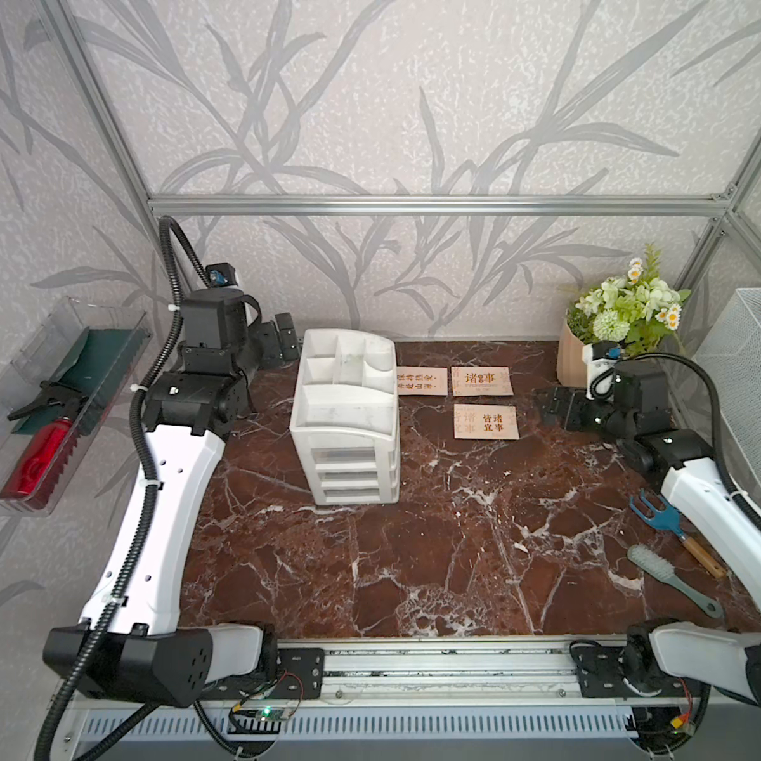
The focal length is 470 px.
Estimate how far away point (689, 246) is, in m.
1.061
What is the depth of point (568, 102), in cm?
83.7
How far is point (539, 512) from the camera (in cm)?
93.6
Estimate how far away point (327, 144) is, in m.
0.891
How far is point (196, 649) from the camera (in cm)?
43.9
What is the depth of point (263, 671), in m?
0.667
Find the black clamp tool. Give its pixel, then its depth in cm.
(72, 400), 66.7 cm
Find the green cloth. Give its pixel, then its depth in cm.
(95, 366), 75.2 cm
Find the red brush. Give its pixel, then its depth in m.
(41, 468), 0.591 m
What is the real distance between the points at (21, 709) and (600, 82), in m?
1.350
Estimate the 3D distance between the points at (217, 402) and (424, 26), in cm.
69.1
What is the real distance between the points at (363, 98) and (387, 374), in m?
0.495
